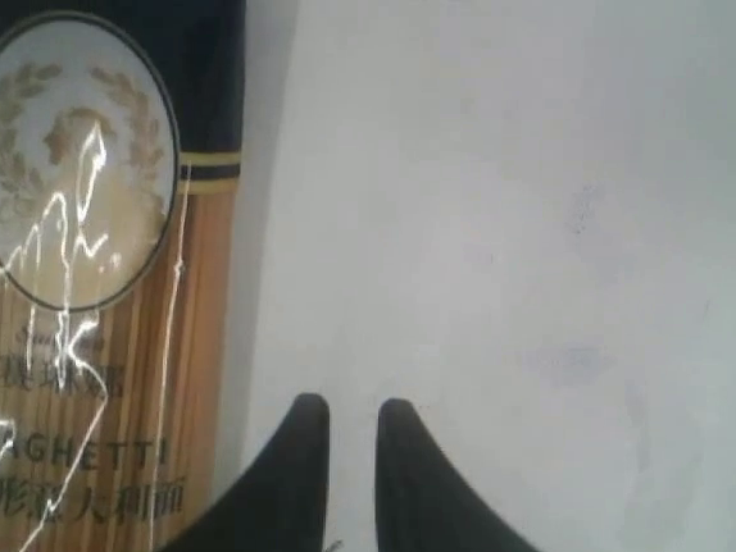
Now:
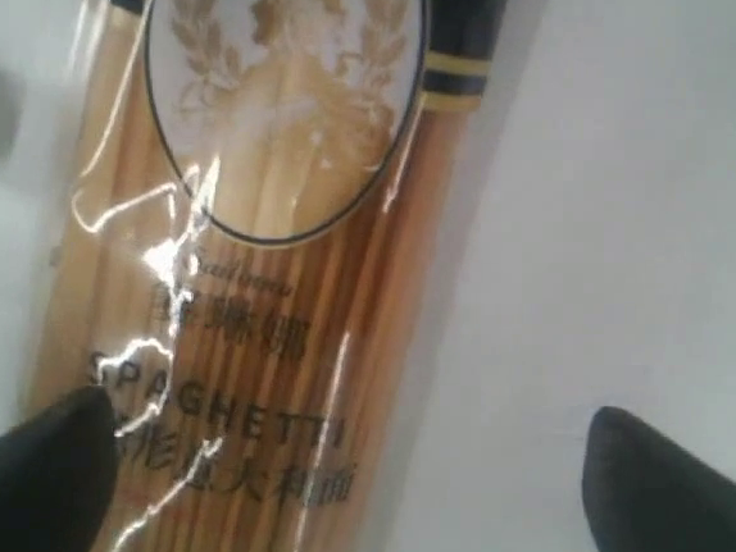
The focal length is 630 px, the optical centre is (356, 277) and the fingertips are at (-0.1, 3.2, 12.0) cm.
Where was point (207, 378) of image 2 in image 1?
[47, 428]
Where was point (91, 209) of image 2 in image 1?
out of view
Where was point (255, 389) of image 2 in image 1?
[87, 429]
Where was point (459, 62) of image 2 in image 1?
[210, 156]
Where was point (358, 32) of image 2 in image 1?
[127, 145]
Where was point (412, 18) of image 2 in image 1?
[165, 131]
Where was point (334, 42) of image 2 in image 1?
[110, 155]
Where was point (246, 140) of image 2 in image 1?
[52, 234]
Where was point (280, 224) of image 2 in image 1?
[89, 294]
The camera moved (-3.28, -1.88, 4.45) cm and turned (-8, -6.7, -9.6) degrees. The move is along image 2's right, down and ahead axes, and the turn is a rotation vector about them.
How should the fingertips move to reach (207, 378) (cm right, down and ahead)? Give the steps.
In image 1: (47, 428)
Lens distortion: small
With the camera's turn undone = (47, 428) rotated by (8, 6.7, 9.6) degrees = (126, 289)
Disparity in y = 289 - 378 = -89 px
Pixels from centre = 289 - 277 = 12 px
Depth = (focal length * move down - pixels from centre * move ahead) / disparity = (630 * (-1.88) - 12 * 4.45) / (-89) = (-1184.4 - 53.4) / (-89) = -1237.8 / (-89) = 13.9 cm
Right of the camera = (x - centre x) * depth / focal length = (207 - 356) * 13.9 / 630 = -3.3 cm
Down from the camera = (y - centre y) * depth / focal length = (378 - 277) * 13.9 / 630 = 2.2 cm
Offset = (right, down, depth) - fingertips = (-3.3, 2.2, 13.9) - (-0.1, 3.2, 12.0) = (-3.2, -1.0, 1.9) cm
Between the fingers? no
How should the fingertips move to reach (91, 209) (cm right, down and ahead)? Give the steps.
In image 1: out of view, so can't triangulate
Depth ~ 13.7 cm
Right of the camera = (x - centre x) * depth / focal length = (91 - 356) * 13.7 / 630 = -5.8 cm
Down from the camera = (y - centre y) * depth / focal length = (209 - 277) * 13.7 / 630 = -1.5 cm
Offset = (right, down, depth) - fingertips = (-5.8, -1.5, 13.7) - (-0.1, 3.2, 12.0) = (-5.7, -4.7, 1.7) cm
Between the fingers? no
